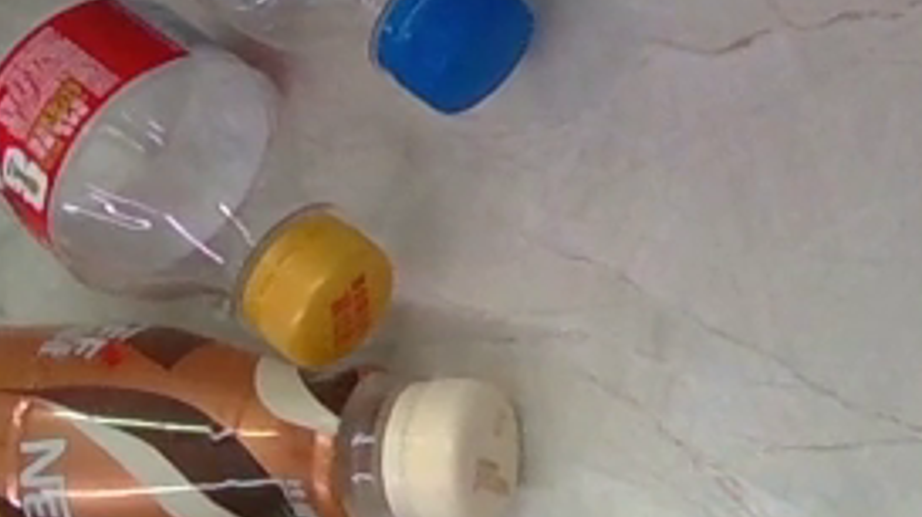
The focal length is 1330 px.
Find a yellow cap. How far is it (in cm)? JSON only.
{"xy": [315, 295], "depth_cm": 27.3}
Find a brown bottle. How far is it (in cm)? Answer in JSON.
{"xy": [126, 447], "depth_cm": 28.6}
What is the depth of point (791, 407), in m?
0.267
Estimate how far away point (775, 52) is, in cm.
27.1
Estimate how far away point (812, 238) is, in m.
0.266
